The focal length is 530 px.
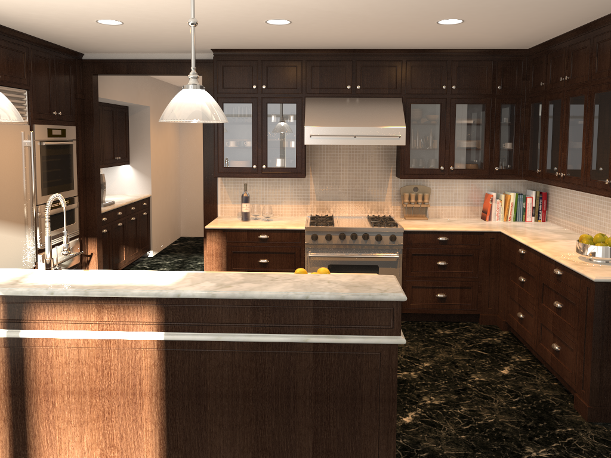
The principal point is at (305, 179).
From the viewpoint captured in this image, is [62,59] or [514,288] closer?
[514,288]

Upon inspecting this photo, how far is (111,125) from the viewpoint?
690 cm

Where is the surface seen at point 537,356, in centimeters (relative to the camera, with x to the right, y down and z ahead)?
(184, 141, 417)

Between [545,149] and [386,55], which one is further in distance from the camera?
[386,55]

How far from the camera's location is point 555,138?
14.6 feet

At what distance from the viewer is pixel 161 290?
2.23 metres

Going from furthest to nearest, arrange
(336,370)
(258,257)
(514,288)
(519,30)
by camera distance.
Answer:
(258,257) > (514,288) > (519,30) > (336,370)

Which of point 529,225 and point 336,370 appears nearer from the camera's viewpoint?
point 336,370

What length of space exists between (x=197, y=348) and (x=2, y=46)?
319 cm

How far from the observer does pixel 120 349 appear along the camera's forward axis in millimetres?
2258

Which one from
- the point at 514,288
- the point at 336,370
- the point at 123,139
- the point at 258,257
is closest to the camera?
the point at 336,370

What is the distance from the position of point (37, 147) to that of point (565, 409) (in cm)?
455

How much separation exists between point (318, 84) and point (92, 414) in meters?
3.60

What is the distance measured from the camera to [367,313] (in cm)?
222

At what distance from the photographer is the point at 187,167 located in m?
9.09

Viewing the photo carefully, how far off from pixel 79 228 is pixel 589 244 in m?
4.60

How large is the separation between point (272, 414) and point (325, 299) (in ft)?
1.85

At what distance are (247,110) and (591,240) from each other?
3.16 m

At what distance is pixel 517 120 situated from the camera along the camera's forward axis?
5086 millimetres

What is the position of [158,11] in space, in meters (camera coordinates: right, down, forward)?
(-1.00, -1.14, 3.58)

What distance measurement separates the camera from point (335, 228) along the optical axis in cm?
484

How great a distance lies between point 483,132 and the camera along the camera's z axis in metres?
5.11

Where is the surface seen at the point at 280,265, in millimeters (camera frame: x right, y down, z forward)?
(-234, 816, 4971)
